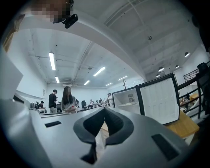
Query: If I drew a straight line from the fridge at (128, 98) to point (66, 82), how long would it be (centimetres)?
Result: 558.6
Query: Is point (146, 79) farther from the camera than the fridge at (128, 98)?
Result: Yes
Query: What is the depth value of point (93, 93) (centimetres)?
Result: 582.5
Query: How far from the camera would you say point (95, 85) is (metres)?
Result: 6.037
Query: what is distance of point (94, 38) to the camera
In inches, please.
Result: 26.9
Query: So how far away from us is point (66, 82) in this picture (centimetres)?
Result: 428.6
